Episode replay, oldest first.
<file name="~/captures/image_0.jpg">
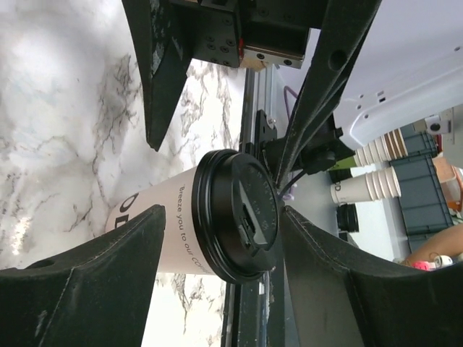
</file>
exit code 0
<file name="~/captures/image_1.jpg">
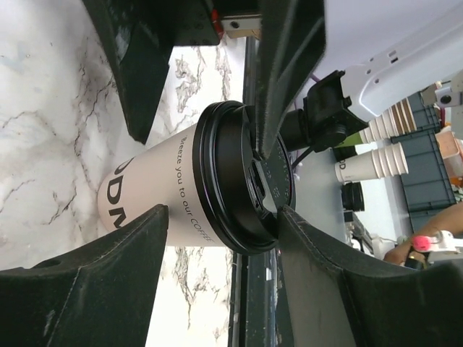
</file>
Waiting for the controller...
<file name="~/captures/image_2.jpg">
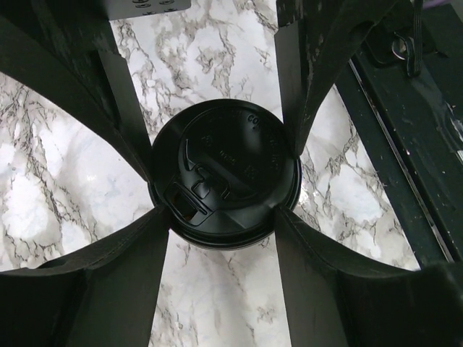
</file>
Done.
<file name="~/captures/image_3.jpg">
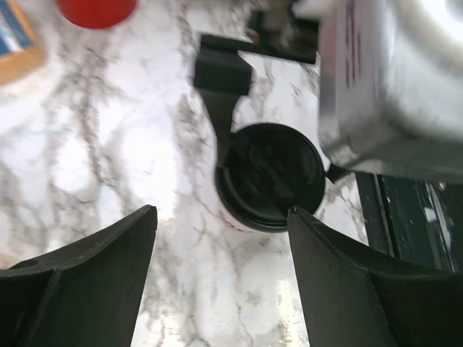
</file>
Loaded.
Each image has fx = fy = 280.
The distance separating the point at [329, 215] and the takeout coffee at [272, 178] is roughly 6.2 in.
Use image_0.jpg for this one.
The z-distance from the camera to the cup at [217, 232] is 6.4 in.
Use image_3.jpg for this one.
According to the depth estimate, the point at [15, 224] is 11.5 in from the camera.
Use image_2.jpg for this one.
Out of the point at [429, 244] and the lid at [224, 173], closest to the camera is the lid at [224, 173].
